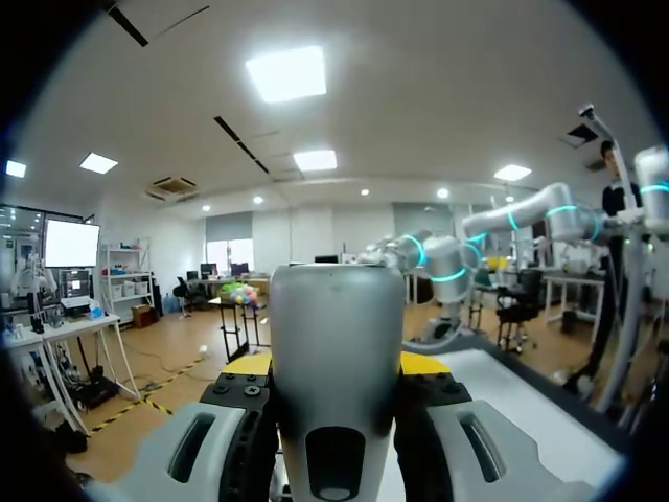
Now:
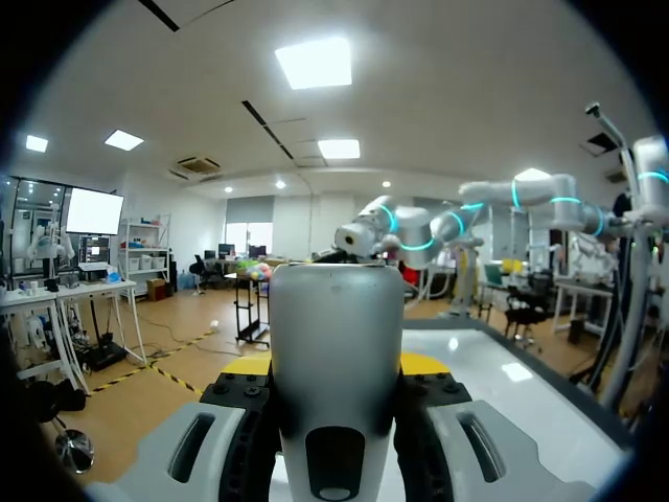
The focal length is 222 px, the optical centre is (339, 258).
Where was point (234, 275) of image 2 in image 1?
[218, 300]
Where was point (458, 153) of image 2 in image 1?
[436, 156]
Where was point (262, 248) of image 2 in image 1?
[244, 265]
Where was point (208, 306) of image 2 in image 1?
[195, 330]
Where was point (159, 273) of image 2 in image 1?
[143, 299]
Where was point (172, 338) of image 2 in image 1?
[163, 368]
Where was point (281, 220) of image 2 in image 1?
[261, 235]
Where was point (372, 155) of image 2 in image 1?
[349, 164]
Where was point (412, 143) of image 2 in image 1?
[389, 150]
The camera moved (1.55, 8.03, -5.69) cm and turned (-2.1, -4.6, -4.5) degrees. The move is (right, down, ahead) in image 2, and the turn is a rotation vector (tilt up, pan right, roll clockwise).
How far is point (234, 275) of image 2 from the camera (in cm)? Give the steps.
In image 1: (218, 300)
Lens distortion: too large to triangulate
Depth ≈ 216.4 cm
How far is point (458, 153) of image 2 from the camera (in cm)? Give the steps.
In image 1: (436, 156)
Lens distortion: too large to triangulate
Depth ≈ 284.4 cm
